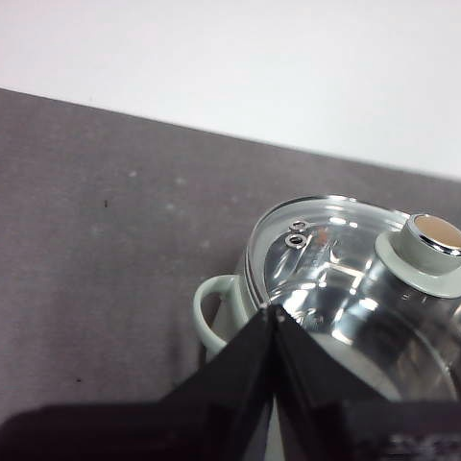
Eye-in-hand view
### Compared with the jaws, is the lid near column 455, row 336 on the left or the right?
Right

